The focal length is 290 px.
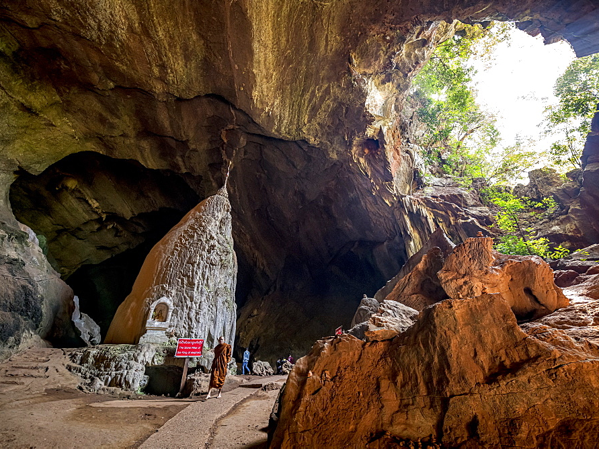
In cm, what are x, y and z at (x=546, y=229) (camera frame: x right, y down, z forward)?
(991, 21, 1133)

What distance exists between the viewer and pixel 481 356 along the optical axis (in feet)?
8.10

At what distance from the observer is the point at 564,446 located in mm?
1872

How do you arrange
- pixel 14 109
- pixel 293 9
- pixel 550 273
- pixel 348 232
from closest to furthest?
pixel 550 273 → pixel 293 9 → pixel 14 109 → pixel 348 232

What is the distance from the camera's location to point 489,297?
111 inches

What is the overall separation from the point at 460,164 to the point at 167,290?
1543 cm

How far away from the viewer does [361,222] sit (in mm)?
14969

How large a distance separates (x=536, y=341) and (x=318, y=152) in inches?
428

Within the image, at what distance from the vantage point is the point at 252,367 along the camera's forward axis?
12.2 m

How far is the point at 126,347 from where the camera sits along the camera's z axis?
746 cm

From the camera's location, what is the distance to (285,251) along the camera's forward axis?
57.9 feet

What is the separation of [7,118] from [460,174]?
60.3 feet

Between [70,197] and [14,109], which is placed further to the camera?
[70,197]

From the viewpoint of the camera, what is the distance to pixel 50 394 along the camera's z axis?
18.6 ft

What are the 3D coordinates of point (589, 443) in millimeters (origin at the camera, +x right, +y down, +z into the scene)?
(1893, 1430, 1831)

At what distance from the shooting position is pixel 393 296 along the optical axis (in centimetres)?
894

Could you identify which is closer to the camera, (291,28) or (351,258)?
(291,28)

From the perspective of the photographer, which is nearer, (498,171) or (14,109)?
(14,109)

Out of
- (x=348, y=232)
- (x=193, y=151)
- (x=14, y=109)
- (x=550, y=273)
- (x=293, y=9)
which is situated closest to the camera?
(x=550, y=273)

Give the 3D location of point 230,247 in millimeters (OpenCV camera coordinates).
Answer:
(-2712, 922, 11795)

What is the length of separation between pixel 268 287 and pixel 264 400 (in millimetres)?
12044

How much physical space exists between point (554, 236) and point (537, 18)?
760 cm

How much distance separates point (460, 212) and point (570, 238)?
3.87m
